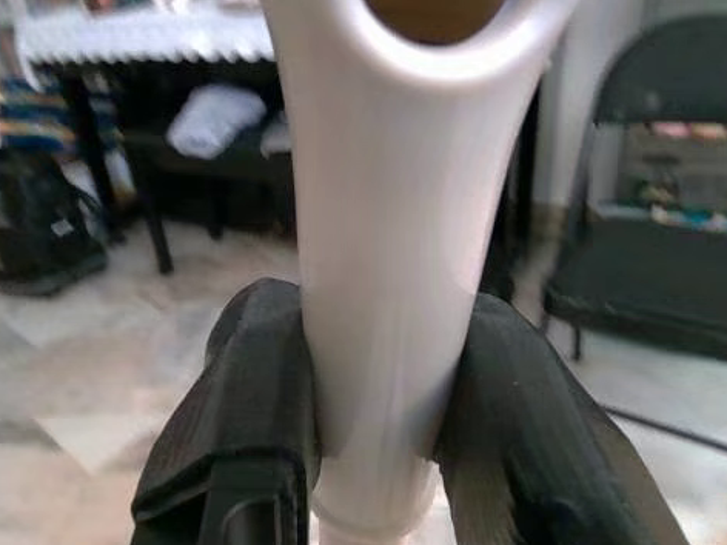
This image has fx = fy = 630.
(1) Looking at this photo, what's the depth of the spot at (504, 113)? Answer in cm.
Solution: 6.1 cm.
(2) whether the spot at (519, 76) is farther from the viewer than the spot at (703, 300)
Return a boolean.
Solution: False
(3) Along the viewing direction, how far away is the spot at (716, 280)? Answer in cm.
Solution: 90.1 cm.
(4) How far back from the lens is the spot at (709, 530)? Answer in cm.
Solution: 97.4 cm.
(5) Distance of the spot at (701, 88) from the lens? Answer in cm.
Solution: 95.7 cm.
